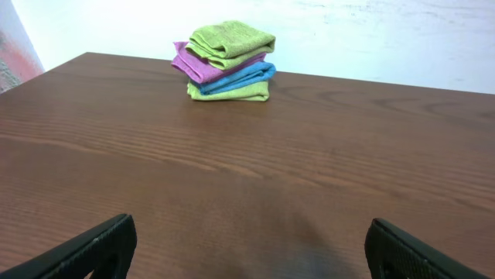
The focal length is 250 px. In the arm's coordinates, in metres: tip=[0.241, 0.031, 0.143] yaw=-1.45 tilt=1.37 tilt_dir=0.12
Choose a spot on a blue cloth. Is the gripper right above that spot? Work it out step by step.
Blue cloth: at (257, 73)
Spot straight below the gripper: below the image
Offset right in the image ≈ 0.018 m
Offset up in the image ≈ 0.404 m
Image right, in the arm's axes = (cos(yaw), sin(yaw)) = (cos(-1.45), sin(-1.45)) = (0.121, -0.993)
Image up, in the arm's axes = (-sin(yaw), cos(yaw)) = (0.993, 0.121)
Move = offset right × image right + offset up × image up = 0.018 × (0.121, -0.993) + 0.404 × (0.993, 0.121) = (0.403, 0.031) m
New position = tip + move = (0.241, 0.031) + (0.403, 0.031) = (0.644, 0.062) m
Distance to move = √(0.403² + 0.031²) = 0.404 m
Lined up (within 0.02 m)? 0.404 ≥ 0.02, so no
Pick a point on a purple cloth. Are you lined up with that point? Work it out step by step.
Purple cloth: at (191, 65)
Spot straight below the gripper: below the image
Offset right in the image ≈ -0.100 m
Offset up in the image ≈ 0.372 m
Image right, in the arm's axes = (cos(yaw), sin(yaw)) = (cos(-1.45), sin(-1.45)) = (0.121, -0.993)
Image up, in the arm's axes = (-sin(yaw), cos(yaw)) = (0.993, 0.121)
Move = offset right × image right + offset up × image up = -0.100 × (0.121, -0.993) + 0.372 × (0.993, 0.121) = (0.357, 0.144) m
New position = tip + move = (0.241, 0.031) + (0.357, 0.144) = (0.598, 0.175) m
Distance to move = √(0.357² + 0.144²) = 0.385 m
Lined up (within 0.02 m)? 0.385 ≥ 0.02, so no
